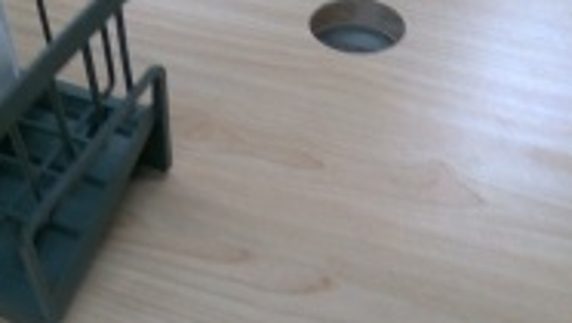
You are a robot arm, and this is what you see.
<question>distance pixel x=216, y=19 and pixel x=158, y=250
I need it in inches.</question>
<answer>6.2 in or so.</answer>
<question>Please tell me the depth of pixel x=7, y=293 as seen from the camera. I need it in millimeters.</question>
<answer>Approximately 226 mm.</answer>
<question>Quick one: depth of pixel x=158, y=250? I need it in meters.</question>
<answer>Its depth is about 0.262 m.</answer>
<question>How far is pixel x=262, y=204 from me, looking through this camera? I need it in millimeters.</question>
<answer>Its depth is about 281 mm.</answer>
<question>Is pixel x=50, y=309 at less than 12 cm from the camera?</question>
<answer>no</answer>
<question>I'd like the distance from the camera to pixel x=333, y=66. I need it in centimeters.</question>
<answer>Somewhere near 34.6 cm.</answer>
